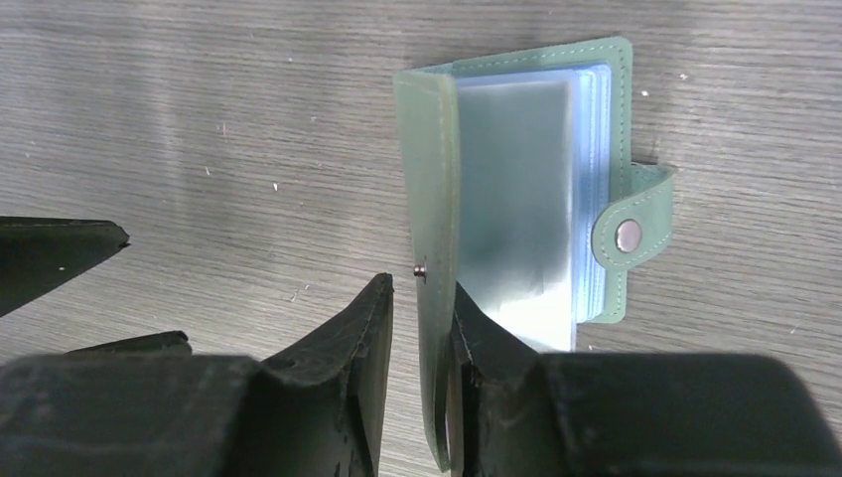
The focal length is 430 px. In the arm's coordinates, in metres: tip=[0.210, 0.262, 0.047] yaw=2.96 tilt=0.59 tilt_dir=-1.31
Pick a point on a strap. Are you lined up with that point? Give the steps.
Strap: pixel (641, 211)
Where the gripper would land: (440, 250)
Gap right in the image ≈ 0.068 m
Gap up in the image ≈ 0.033 m
Image right, in the arm's axes = (cos(yaw), sin(yaw)) = (cos(2.96), sin(2.96)) = (-0.984, 0.181)
Image up, in the arm's axes = (-sin(yaw), cos(yaw)) = (-0.181, -0.984)
Move = gap right × image right + gap up × image up = 0.068 × (-0.984, 0.181) + 0.033 × (-0.181, -0.984) = (-0.073, -0.020) m
Goal = tip + move = (0.210, 0.262) + (-0.073, -0.020) = (0.137, 0.242) m
Distance to move = √((-0.073)² + (-0.020)²) = 0.076 m
Lined up (within 0.02 m)? 0.076 ≥ 0.02, so no
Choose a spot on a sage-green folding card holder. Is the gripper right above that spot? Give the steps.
Sage-green folding card holder: pixel (500, 141)
Where the gripper would land: (440, 250)
Gap right in the image ≈ 0.025 m
Gap up in the image ≈ 0.049 m
Image right, in the arm's axes = (cos(yaw), sin(yaw)) = (cos(2.96), sin(2.96)) = (-0.984, 0.181)
Image up, in the arm's axes = (-sin(yaw), cos(yaw)) = (-0.181, -0.984)
Move = gap right × image right + gap up × image up = 0.025 × (-0.984, 0.181) + 0.049 × (-0.181, -0.984) = (-0.033, -0.044) m
Goal = tip + move = (0.210, 0.262) + (-0.033, -0.044) = (0.177, 0.218) m
Distance to move = √((-0.033)² + (-0.044)²) = 0.055 m
Lined up (within 0.02 m)? 0.055 ≥ 0.02, so no
